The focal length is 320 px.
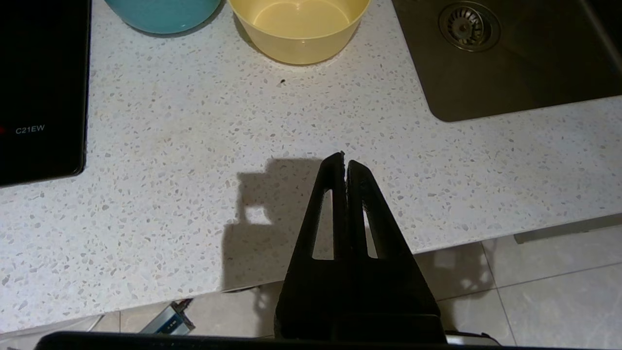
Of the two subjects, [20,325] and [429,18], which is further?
[429,18]

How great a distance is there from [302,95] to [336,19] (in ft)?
0.29

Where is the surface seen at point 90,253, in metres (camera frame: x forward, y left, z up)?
(0.240, 0.171, -0.058)

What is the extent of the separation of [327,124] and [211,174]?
0.11 metres

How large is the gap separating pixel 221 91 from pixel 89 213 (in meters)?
0.15

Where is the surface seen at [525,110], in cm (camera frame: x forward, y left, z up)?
(28.8, -19.6, 6.3)

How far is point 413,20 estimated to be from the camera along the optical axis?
0.32 m

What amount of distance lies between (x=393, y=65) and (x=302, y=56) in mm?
87

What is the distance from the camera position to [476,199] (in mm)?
259

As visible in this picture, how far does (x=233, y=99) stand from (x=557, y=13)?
1.136ft

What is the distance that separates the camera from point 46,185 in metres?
0.26

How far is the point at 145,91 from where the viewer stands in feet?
0.94

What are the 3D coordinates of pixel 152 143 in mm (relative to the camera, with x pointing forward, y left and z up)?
(272, 138, 31)

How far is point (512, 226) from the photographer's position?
0.25 meters

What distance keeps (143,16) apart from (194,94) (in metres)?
0.08

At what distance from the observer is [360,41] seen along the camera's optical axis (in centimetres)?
30.5

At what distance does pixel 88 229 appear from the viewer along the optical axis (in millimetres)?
246

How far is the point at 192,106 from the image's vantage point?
28.3cm

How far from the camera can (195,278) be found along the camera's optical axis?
0.24 meters
